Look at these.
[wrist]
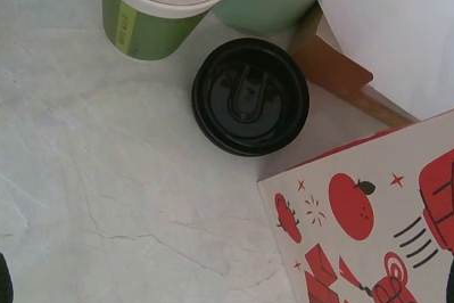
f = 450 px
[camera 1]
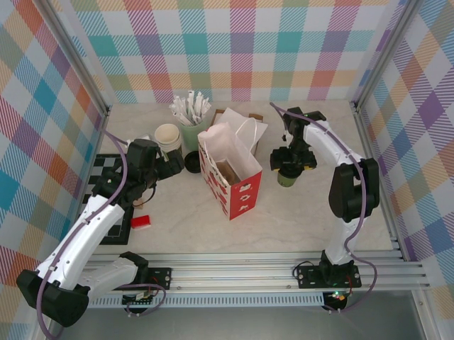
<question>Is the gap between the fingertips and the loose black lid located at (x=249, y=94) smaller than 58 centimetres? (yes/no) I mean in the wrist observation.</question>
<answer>Yes.</answer>
